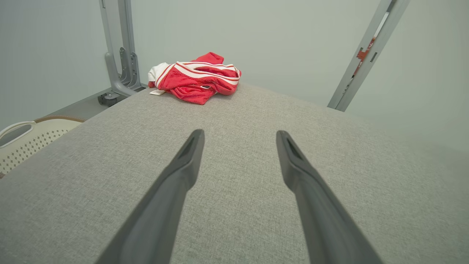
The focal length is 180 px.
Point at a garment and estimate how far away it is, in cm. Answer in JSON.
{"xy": [192, 80], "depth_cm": 36.8}
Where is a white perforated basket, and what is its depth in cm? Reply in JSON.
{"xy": [49, 127], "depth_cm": 54.7}
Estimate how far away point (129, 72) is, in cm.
93.1
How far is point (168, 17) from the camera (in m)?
0.765
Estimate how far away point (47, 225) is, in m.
0.159
